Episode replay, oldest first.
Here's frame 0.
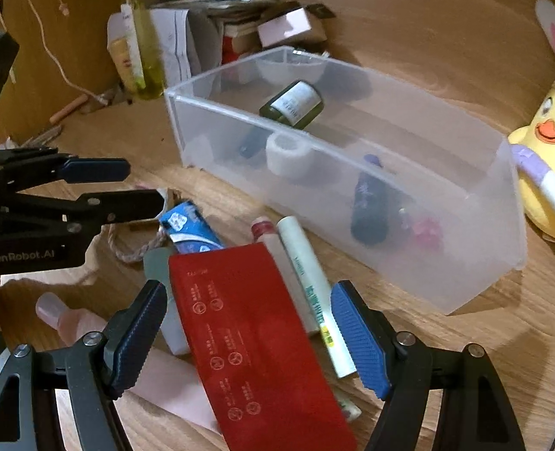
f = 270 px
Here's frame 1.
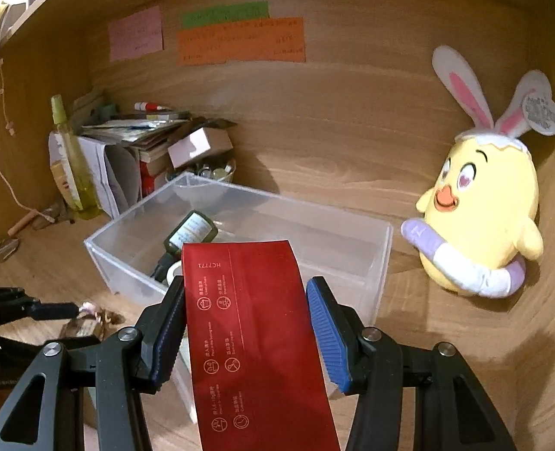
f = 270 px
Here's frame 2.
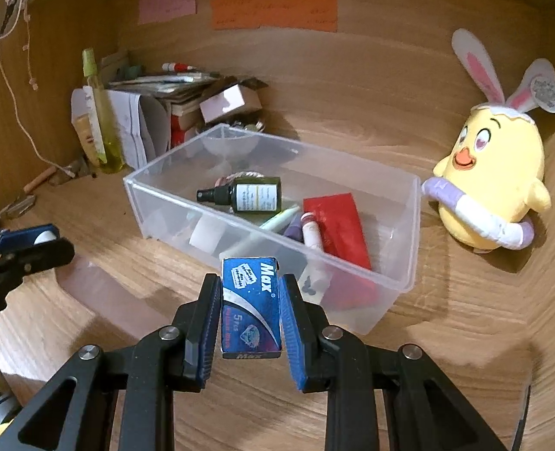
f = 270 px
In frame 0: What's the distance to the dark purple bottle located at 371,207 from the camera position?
The dark purple bottle located at 371,207 sits about 13.5 centimeters away.

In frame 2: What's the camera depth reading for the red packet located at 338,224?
It's 26.2 centimeters away.

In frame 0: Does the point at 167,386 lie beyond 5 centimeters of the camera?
yes

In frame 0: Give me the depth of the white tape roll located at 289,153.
It's 14.6 centimeters away.

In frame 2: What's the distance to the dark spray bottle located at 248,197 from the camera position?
I'd say 27.6 centimeters.

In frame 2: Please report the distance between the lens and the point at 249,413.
The camera is 14.8 centimeters from the point at 249,413.

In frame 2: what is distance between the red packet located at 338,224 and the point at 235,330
Roughly 17.8 centimeters in a straight line.

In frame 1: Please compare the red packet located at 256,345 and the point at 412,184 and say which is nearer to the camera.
I'd say the red packet located at 256,345.

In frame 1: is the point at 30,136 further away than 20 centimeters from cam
yes

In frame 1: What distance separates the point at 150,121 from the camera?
32.0 centimeters, roughly.

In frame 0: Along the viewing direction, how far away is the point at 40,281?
Close to 14.5 centimeters.

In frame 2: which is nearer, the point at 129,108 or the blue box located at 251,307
the blue box located at 251,307

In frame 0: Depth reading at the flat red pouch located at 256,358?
The camera is 10.7 centimeters from the flat red pouch located at 256,358.

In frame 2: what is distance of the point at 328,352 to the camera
It's roughly 7.6 centimeters from the lens.

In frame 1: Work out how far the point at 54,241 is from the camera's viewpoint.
Estimated at 31.9 centimeters.

